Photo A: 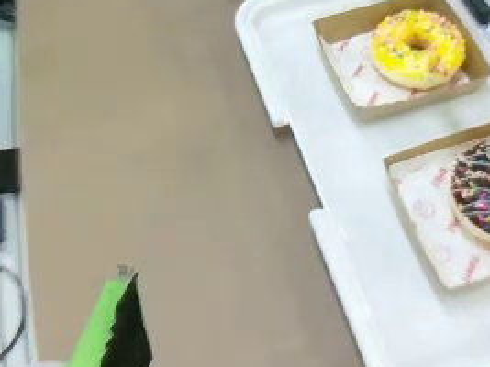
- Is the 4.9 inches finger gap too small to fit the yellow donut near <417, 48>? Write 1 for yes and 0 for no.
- 0
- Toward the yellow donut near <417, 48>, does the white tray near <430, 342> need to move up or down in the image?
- Up.
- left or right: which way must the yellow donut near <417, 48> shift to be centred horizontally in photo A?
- Left.
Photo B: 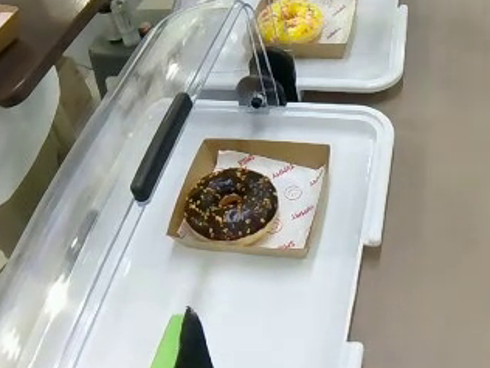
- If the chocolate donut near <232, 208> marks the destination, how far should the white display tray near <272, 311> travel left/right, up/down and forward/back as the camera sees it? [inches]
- 2 inches left, 3 inches up, 2 inches forward.
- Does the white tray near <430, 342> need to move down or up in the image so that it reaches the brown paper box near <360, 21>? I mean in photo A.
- Up.
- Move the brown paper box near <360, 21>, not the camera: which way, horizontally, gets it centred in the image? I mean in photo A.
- Left.
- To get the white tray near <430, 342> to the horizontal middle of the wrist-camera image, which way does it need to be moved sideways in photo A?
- Left.
